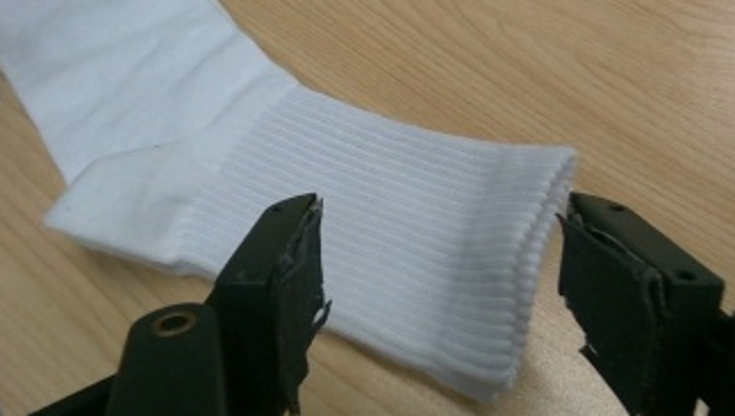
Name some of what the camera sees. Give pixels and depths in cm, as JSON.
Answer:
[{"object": "cloth", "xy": [435, 280], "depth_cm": 13.7}, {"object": "ribbed cuff", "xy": [419, 212], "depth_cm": 14.8}]

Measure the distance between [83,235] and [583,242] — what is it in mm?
133

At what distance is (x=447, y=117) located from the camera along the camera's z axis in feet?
0.58

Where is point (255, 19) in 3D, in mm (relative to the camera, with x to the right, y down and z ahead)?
(-46, -79, 209)

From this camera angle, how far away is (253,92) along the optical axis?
176 millimetres

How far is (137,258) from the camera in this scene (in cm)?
14.7

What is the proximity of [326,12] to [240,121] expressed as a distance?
0.07 metres

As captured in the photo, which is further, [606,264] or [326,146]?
[326,146]

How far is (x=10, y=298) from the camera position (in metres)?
0.17

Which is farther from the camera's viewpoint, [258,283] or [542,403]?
[542,403]

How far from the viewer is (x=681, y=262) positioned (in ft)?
0.22

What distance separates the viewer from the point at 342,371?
0.465ft

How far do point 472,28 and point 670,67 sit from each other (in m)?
0.07

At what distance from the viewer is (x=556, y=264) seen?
146 mm

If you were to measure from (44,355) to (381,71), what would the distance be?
14.5 centimetres

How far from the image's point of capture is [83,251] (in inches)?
6.69

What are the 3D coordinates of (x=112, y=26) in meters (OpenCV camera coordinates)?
(-0.104, -0.075, 0.207)

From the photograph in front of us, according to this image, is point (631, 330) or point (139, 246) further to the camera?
point (139, 246)
